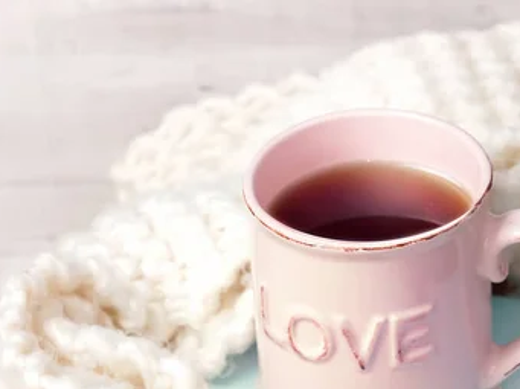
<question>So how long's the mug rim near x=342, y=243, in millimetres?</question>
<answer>84mm</answer>
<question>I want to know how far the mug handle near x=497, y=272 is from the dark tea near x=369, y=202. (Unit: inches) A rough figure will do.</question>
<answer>2in</answer>
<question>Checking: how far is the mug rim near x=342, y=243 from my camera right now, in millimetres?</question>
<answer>541mm</answer>
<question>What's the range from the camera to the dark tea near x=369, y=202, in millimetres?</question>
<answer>603mm</answer>
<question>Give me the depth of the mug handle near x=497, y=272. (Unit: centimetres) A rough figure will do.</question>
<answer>57cm</answer>
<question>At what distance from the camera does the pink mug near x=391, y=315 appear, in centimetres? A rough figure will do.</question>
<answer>55cm</answer>
